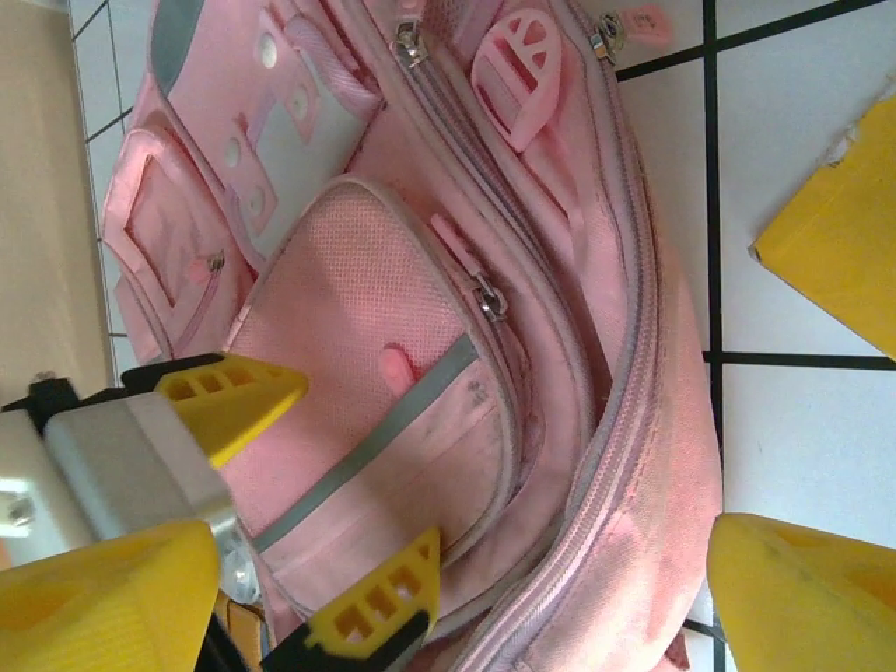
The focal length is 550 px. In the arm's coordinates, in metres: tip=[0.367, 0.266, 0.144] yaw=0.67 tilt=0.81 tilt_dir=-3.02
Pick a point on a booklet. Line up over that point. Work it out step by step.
Booklet: at (833, 240)
Where the gripper would land: (651, 447)
Error right in the picture ~ 0.036 m
Error up in the picture ~ 0.055 m
Picture right, in the arm's axes = (cos(yaw), sin(yaw)) = (cos(0.67), sin(0.67)) = (0.784, 0.621)
Picture up, in the arm's axes = (-sin(yaw), cos(yaw)) = (-0.621, 0.784)
Move = error right * picture right + error up * picture up = 0.036 * (0.784, 0.621) + 0.055 * (-0.621, 0.784) = (-0.006, 0.065) m
New position = tip + move = (0.367, 0.266) + (-0.006, 0.065) = (0.361, 0.331) m
Distance to move = sqrt((-0.006)**2 + 0.065**2) = 0.065 m
Lined up already (within 0.02 m)? 0.065 >= 0.02, so no
